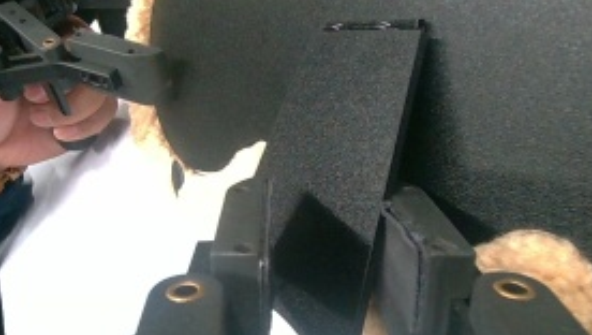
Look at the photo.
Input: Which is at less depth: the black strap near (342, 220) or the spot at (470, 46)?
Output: Should be the black strap near (342, 220).
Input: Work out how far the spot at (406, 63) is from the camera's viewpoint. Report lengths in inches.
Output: Looks like 4.3 in.
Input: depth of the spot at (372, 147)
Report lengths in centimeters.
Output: It's about 10.2 cm away.
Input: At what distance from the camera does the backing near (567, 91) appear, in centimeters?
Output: It's about 10.9 cm away.
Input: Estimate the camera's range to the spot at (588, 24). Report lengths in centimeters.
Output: 10.9 cm or so.
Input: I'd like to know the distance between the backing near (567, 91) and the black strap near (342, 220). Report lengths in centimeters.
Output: That's roughly 6.1 cm.
